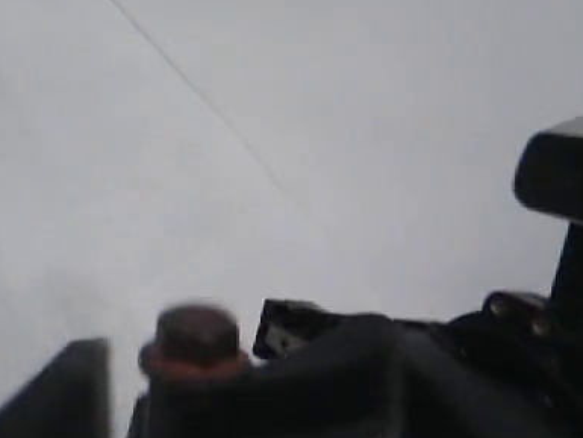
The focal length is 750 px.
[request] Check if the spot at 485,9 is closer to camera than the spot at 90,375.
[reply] nope
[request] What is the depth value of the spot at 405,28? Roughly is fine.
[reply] ~60 centimetres
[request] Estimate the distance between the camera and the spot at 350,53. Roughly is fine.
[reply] ~63 centimetres
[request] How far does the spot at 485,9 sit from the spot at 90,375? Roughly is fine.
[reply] ~53 centimetres
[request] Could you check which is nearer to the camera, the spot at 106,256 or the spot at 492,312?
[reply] the spot at 492,312
